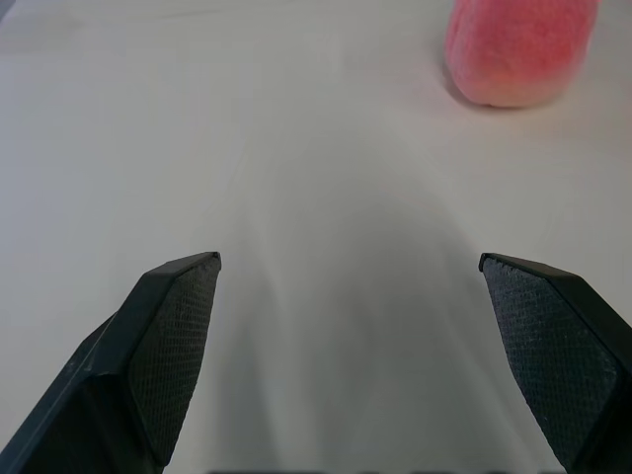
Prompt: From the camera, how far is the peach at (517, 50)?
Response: 167 mm

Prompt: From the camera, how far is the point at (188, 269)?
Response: 82 mm

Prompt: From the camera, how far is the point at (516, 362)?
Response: 85 mm

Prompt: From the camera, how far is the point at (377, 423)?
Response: 108 mm

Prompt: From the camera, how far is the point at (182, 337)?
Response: 76 mm

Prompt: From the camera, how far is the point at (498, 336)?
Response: 111 mm

